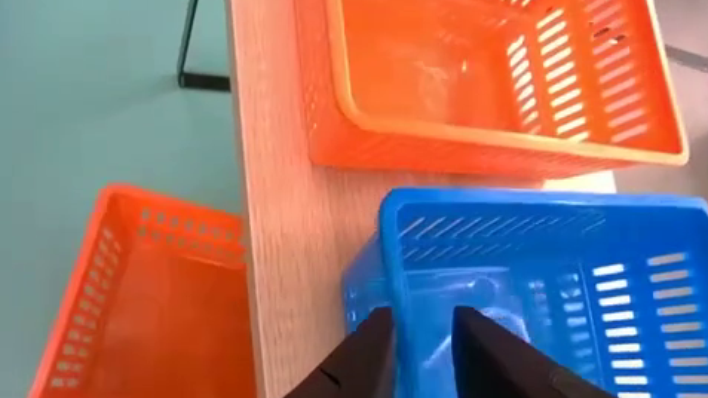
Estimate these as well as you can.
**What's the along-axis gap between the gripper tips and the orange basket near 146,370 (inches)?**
~4.9 inches.

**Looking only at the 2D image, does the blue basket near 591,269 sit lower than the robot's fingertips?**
Nope.

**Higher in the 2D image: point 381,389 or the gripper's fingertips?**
The gripper's fingertips.

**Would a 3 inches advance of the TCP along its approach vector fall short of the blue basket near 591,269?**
Yep.

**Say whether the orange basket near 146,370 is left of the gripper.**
Yep.

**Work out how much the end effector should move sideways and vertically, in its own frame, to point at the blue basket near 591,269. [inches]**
Right by 3.0 inches, then down by 1.0 inches.

